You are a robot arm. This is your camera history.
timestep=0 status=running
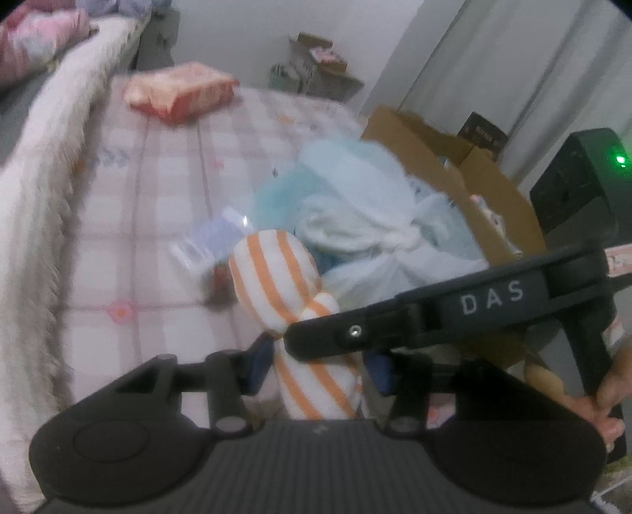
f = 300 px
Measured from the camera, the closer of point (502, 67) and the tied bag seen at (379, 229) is the tied bag seen at (379, 229).
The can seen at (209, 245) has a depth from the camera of 7.8 inches.
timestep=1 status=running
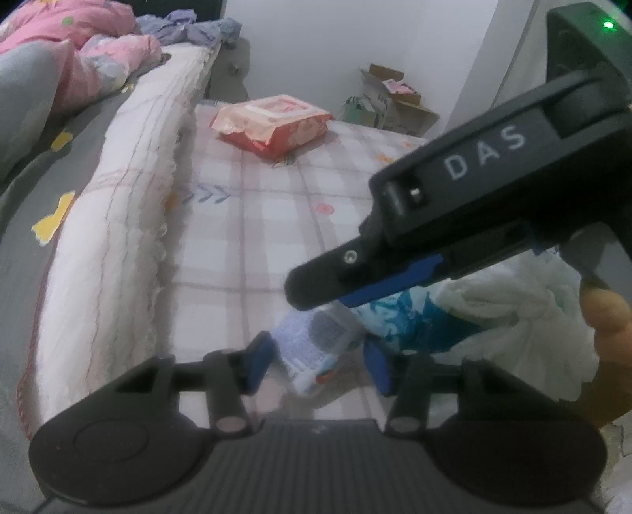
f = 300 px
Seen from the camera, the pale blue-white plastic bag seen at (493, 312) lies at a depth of 7.5 inches.
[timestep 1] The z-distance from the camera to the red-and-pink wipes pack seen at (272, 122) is 14.3 inches.
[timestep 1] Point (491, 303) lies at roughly 7.6 inches from the camera.
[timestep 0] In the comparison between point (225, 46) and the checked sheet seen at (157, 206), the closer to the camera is the checked sheet seen at (157, 206).
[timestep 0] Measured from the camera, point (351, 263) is 9.0 inches away.
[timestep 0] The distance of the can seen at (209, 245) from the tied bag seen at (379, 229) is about 5.1 inches.
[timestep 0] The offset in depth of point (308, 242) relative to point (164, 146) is -3.2 inches.
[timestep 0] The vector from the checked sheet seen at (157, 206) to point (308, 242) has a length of 6.4 inches.
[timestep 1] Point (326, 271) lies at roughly 5.3 inches from the camera.
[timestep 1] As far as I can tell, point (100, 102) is 13.9 inches from the camera.
